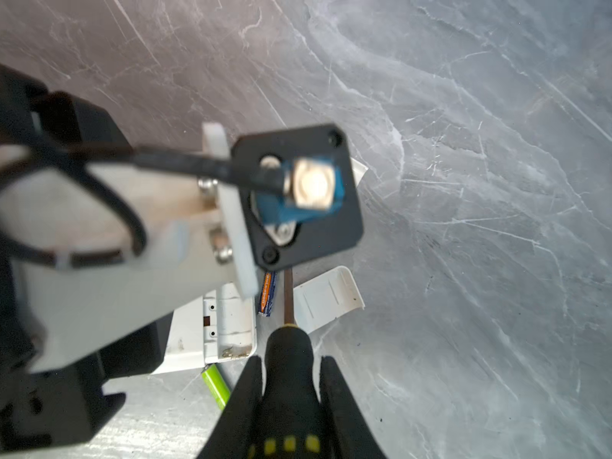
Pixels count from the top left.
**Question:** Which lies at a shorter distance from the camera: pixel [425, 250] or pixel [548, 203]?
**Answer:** pixel [425, 250]

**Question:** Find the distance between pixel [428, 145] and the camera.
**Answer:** 26.8cm

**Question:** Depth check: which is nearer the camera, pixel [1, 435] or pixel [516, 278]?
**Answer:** pixel [1, 435]

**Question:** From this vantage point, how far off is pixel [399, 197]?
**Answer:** 24.7cm

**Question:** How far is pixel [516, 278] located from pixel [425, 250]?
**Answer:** 9.7cm

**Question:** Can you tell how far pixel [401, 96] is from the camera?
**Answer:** 27.3cm

